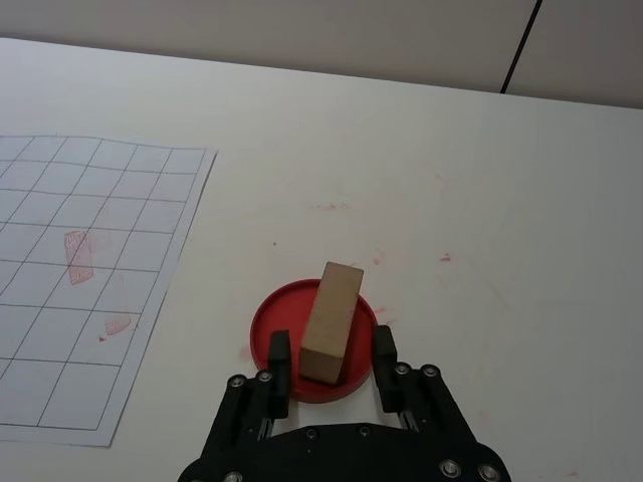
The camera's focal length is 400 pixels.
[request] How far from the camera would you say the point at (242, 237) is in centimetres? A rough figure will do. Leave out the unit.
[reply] 25
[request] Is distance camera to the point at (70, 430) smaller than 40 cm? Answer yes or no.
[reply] Yes.
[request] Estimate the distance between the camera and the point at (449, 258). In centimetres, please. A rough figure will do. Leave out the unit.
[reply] 25
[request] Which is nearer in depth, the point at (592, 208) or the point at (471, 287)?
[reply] point at (471, 287)
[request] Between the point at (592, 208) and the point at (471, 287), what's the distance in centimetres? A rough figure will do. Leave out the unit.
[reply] 13
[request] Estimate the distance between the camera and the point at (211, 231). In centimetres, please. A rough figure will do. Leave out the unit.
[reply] 25
